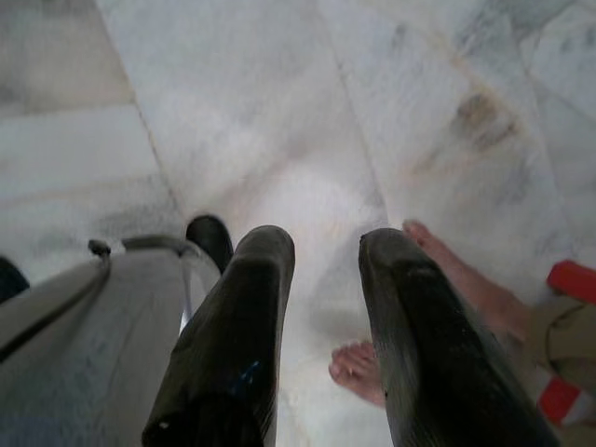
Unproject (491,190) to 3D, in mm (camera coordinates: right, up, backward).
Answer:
(356, 55, -681)

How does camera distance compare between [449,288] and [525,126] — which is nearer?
[449,288]

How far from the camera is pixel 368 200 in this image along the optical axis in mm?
649

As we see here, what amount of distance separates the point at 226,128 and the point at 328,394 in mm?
496

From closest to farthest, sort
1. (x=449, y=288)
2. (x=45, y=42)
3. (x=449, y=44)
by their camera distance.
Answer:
(x=449, y=288) < (x=45, y=42) < (x=449, y=44)

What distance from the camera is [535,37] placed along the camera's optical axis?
26.12 inches

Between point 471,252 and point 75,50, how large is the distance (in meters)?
0.74

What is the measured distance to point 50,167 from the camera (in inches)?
22.92

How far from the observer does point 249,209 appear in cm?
62.4

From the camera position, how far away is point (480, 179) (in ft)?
2.22

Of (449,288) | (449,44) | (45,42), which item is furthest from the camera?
(449,44)

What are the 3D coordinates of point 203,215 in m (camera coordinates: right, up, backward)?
(-0.152, 0.008, -0.615)

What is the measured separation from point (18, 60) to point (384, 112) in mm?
574

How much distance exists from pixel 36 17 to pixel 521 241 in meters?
0.89

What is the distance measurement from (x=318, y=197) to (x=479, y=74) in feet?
1.18

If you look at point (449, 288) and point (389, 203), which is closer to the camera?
point (449, 288)

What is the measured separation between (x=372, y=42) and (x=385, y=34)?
2.6cm

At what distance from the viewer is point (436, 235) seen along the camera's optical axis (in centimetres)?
67.5

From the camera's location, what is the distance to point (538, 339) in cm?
53.5

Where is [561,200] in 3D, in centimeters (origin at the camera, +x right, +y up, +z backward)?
(50.0, 3.7, -70.2)

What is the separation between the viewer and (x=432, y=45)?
0.64m

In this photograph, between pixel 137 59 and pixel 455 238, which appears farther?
pixel 455 238

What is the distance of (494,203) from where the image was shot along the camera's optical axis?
0.68 m
